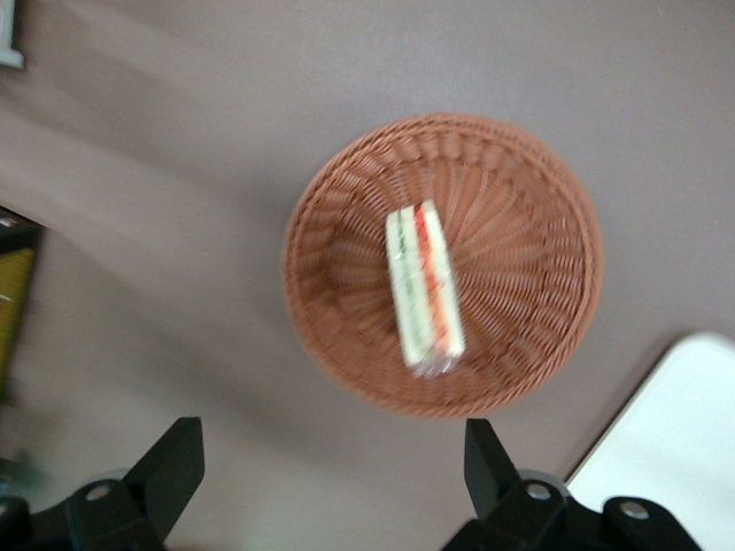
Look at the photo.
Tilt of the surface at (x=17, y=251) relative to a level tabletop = 85°
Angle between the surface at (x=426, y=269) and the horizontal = 42°
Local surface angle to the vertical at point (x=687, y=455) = 89°
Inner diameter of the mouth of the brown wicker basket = 27.5 cm
